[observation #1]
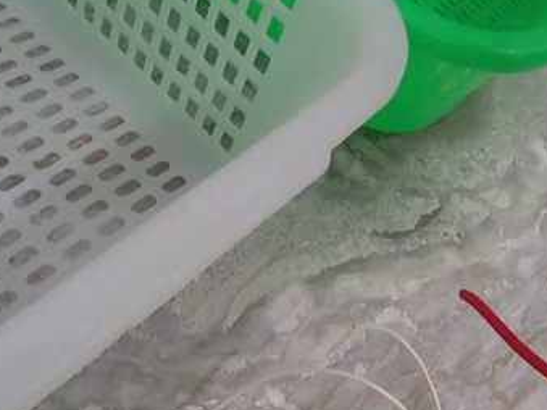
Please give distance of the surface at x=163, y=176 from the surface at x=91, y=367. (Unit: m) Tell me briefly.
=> Close to 0.082 m.
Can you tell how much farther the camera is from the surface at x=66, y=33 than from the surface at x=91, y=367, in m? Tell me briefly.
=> About 0.065 m further away.
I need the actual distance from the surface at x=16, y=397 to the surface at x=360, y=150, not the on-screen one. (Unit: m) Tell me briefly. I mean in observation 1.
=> Estimated: 0.212 m.
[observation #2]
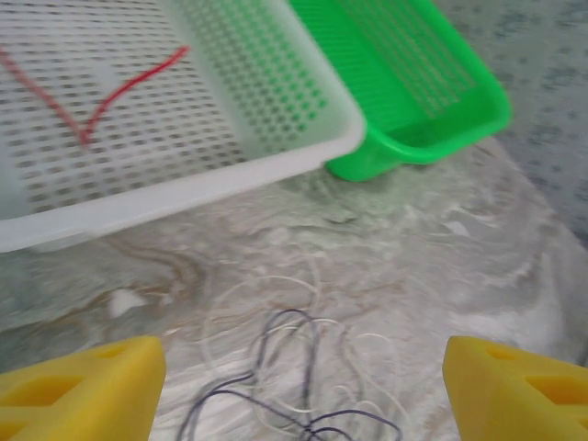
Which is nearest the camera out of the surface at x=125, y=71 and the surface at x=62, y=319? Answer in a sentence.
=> The surface at x=62, y=319 is closer.
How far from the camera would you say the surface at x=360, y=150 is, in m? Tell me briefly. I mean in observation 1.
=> Roughly 0.303 m from the viewpoint.
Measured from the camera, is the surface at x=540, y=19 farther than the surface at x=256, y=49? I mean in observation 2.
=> Yes
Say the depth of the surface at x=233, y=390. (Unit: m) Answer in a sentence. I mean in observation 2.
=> It's 0.246 m away.
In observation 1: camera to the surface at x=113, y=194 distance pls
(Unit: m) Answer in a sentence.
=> It's 0.260 m away.
